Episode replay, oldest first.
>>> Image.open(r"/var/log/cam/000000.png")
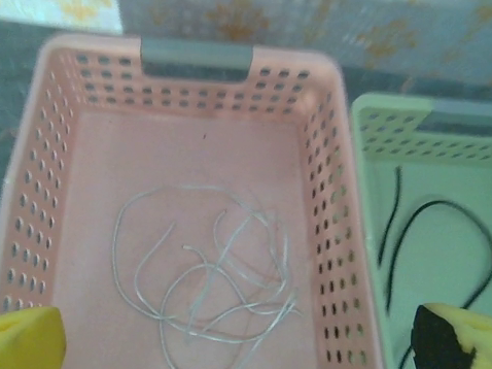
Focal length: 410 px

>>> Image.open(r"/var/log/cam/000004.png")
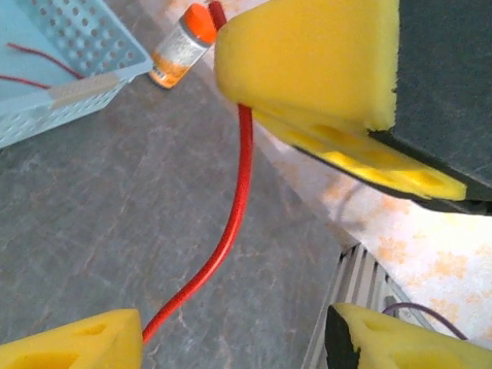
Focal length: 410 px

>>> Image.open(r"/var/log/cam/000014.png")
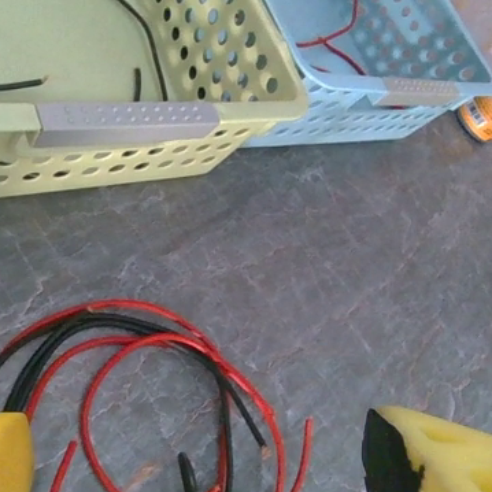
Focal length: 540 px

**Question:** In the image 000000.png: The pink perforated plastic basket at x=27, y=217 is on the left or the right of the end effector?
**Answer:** left

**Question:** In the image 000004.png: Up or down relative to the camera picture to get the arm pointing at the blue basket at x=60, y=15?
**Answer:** up

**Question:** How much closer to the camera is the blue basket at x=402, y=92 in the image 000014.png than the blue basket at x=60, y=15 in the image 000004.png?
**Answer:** 11.3 centimeters

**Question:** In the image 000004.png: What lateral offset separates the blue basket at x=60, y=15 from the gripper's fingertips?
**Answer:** 18.6 centimeters to the left

